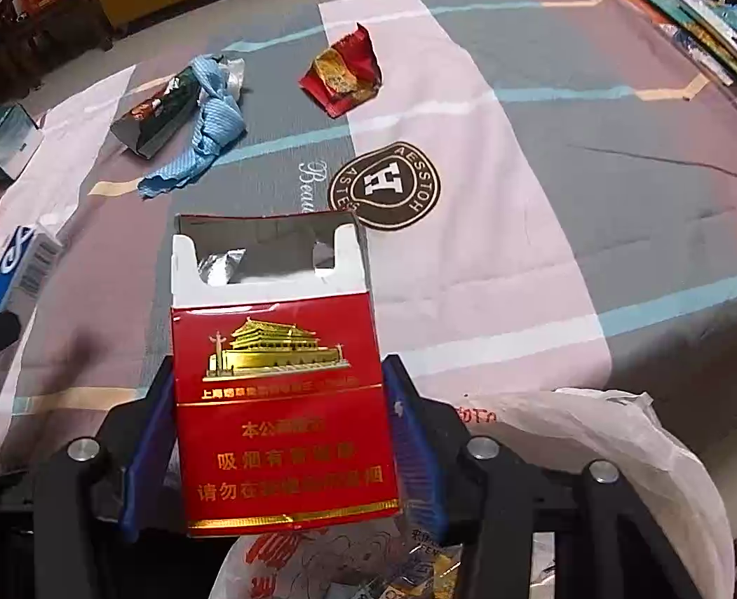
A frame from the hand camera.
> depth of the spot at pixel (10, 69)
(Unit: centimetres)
Roughly 157 cm.
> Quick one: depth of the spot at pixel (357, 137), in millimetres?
Roughly 326 mm.
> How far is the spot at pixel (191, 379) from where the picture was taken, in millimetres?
Roughly 102 mm.
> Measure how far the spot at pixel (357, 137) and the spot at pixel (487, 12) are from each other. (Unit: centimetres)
Roughly 28 cm.
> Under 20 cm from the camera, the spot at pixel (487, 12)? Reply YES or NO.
NO.
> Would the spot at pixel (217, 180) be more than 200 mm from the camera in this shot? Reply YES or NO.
YES.
